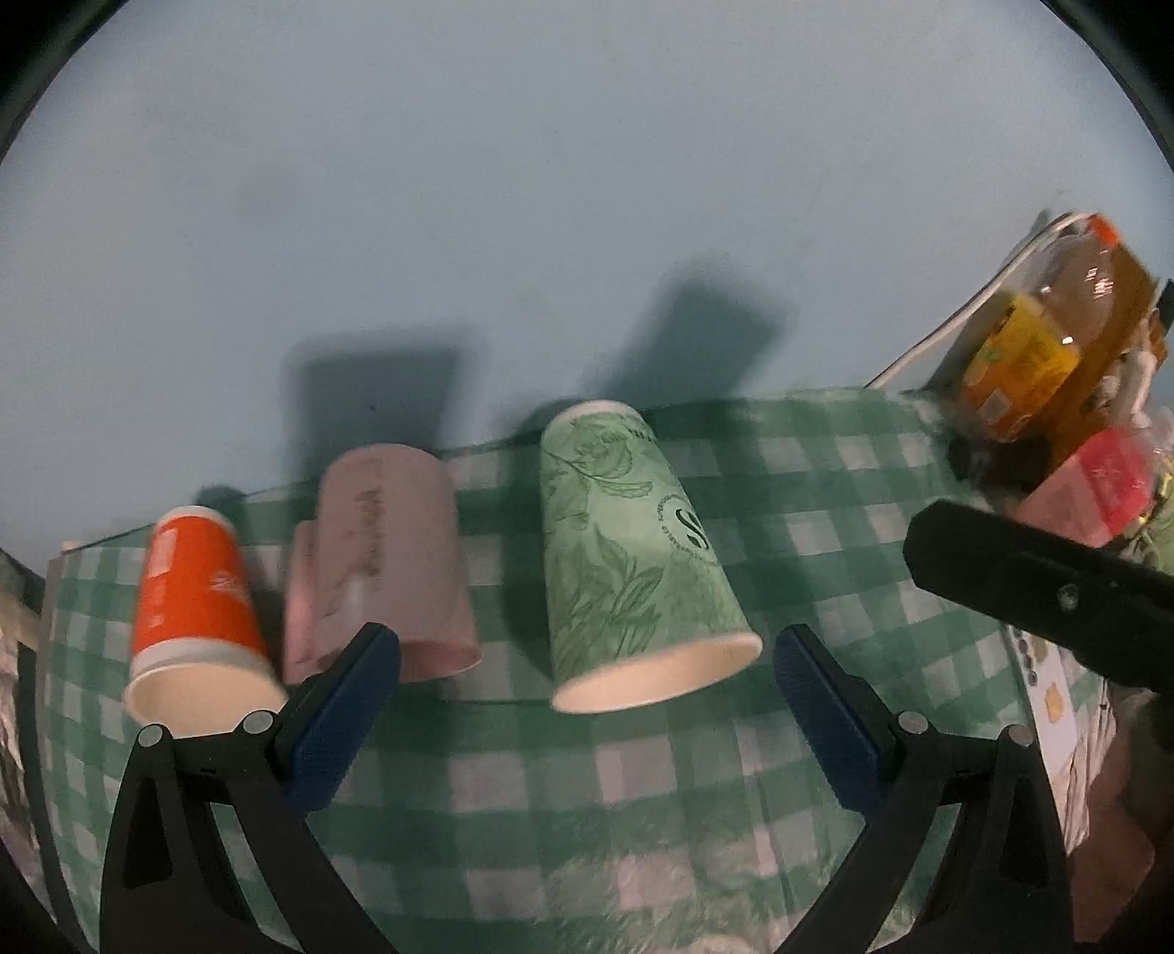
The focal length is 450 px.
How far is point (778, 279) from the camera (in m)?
0.214
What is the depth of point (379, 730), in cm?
17.8
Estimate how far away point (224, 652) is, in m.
0.135
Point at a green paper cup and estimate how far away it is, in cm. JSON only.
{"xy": [646, 614], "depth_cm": 13.9}
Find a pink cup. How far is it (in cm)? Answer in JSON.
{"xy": [381, 555], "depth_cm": 15.3}
